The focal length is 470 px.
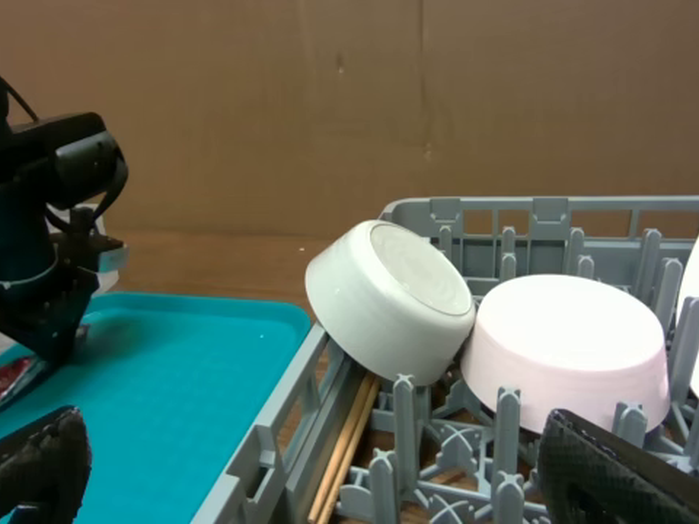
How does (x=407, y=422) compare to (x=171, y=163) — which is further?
(x=171, y=163)

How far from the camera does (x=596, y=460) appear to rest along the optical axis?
0.263ft

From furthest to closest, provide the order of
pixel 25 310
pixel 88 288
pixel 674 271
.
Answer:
1. pixel 88 288
2. pixel 25 310
3. pixel 674 271

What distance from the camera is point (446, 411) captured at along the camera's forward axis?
33.0 centimetres

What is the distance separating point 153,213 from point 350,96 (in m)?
0.409

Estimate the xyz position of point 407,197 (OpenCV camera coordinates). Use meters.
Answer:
(0.073, -0.084, 0.619)

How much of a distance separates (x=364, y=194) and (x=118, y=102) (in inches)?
16.44

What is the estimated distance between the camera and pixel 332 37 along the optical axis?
0.559 m

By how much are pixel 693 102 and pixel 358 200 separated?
0.367 meters

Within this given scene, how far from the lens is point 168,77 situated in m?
0.657

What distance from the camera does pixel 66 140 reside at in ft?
1.145

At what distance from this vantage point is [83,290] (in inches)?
16.09

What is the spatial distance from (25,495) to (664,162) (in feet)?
1.963

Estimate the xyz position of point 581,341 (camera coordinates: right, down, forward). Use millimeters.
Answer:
(124, 42, 263)

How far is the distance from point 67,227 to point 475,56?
45.1cm

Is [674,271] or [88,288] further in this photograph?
[88,288]

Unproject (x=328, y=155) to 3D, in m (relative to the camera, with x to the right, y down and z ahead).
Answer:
(-0.029, -0.142, 0.628)

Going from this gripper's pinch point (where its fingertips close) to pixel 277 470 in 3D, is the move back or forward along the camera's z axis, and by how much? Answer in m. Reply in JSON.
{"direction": "forward", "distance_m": 0.126}

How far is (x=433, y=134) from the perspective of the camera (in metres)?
0.574

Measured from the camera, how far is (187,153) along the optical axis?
70.3 centimetres

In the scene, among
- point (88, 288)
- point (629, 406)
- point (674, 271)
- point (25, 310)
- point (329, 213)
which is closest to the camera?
point (629, 406)

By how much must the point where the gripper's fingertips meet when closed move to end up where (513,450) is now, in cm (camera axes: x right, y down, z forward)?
(8.8, 5.9, 14.6)

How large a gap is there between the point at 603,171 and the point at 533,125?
89mm

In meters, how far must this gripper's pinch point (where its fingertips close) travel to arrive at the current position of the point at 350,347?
0.182

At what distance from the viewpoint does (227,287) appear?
1.868ft

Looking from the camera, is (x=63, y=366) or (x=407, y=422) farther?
(x=63, y=366)

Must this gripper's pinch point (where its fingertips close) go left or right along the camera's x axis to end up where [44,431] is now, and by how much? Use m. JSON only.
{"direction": "left", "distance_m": 0.045}
